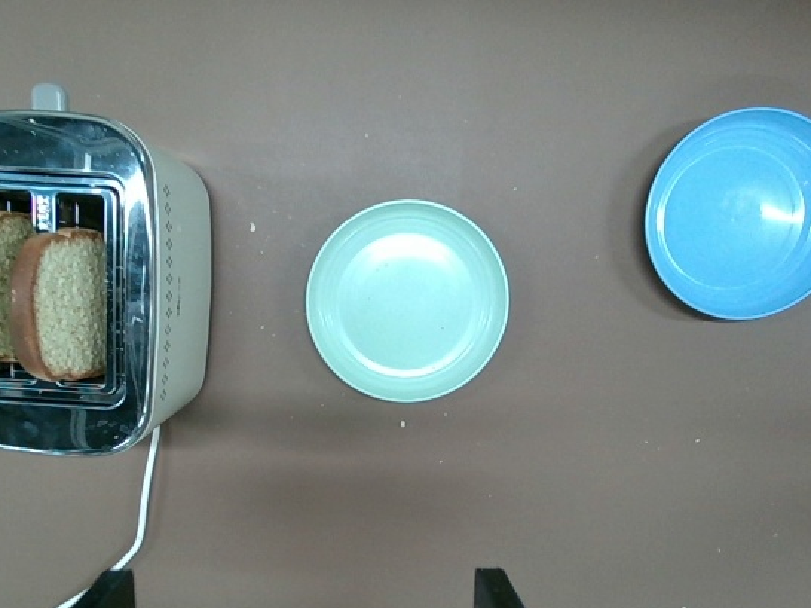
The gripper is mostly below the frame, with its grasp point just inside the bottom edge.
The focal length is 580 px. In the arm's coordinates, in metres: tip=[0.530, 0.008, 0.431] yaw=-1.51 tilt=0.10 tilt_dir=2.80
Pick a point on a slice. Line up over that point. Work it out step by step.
Slice: at (60, 305)
Spot straight below the gripper: (349, 349)
Offset right in the picture ~ -0.191 m
Offset up in the picture ~ 0.064 m
Picture right, in the arm's axes = (cos(yaw), sin(yaw)) = (cos(-1.51), sin(-1.51)) = (0.061, -0.998)
Picture up, in the arm's axes = (-sin(yaw), cos(yaw)) = (0.998, 0.061)
Move = offset right * picture right + offset up * picture up = -0.191 * (0.061, -0.998) + 0.064 * (0.998, 0.061) = (0.052, 0.195) m
Target = tip + move = (0.530, 0.008) + (0.052, 0.195) = (0.582, 0.203) m
Length of the move = sqrt(0.052**2 + 0.195**2) = 0.202 m
Lined up before moving (within 0.02 m)? 0.202 >= 0.02, so no
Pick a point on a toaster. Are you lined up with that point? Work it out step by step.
Toaster: at (60, 167)
Spot straight below the gripper: (349, 349)
Offset right in the picture ~ -0.194 m
Offset up in the picture ~ 0.158 m
Picture right, in the arm's axes = (cos(yaw), sin(yaw)) = (cos(-1.51), sin(-1.51)) = (0.061, -0.998)
Picture up, in the arm's axes = (-sin(yaw), cos(yaw)) = (0.998, 0.061)
Move = offset right * picture right + offset up * picture up = -0.194 * (0.061, -0.998) + 0.158 * (0.998, 0.061) = (0.146, 0.203) m
Target = tip + move = (0.530, 0.008) + (0.146, 0.203) = (0.676, 0.211) m
Length of the move = sqrt(0.146**2 + 0.203**2) = 0.250 m
Lined up (within 0.02 m)? 0.250 >= 0.02, so no
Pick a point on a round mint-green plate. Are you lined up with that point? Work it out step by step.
Round mint-green plate: at (406, 293)
Spot straight below the gripper: (349, 349)
Offset right in the picture ~ 0.057 m
Offset up in the picture ~ 0.055 m
Picture right, in the arm's axes = (cos(yaw), sin(yaw)) = (cos(-1.51), sin(-1.51)) = (0.061, -0.998)
Picture up, in the arm's axes = (-sin(yaw), cos(yaw)) = (0.998, 0.061)
Move = offset right * picture right + offset up * picture up = 0.057 * (0.061, -0.998) + 0.055 * (0.998, 0.061) = (0.058, -0.054) m
Target = tip + move = (0.530, 0.008) + (0.058, -0.054) = (0.588, -0.046) m
Length of the move = sqrt(0.058**2 + (-0.054)**2) = 0.079 m
Lined up (within 0.02 m)? 0.079 >= 0.02, so no
